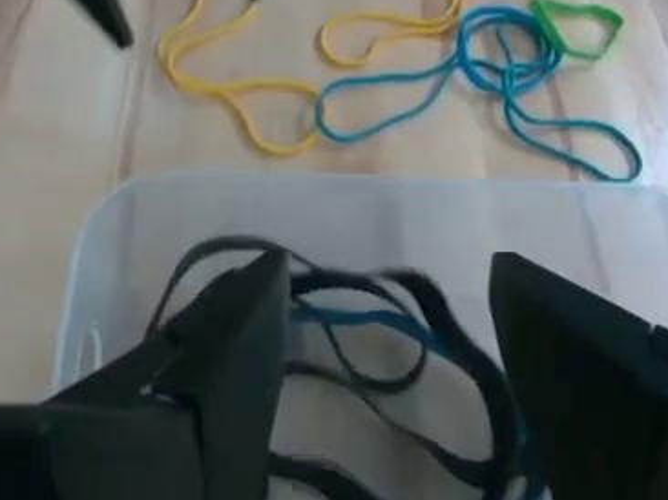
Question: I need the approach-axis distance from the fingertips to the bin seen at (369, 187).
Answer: approximately 157 mm

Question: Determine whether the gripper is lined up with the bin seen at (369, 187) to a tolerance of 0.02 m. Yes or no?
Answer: no

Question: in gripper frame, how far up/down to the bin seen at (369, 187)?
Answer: down by 40 mm

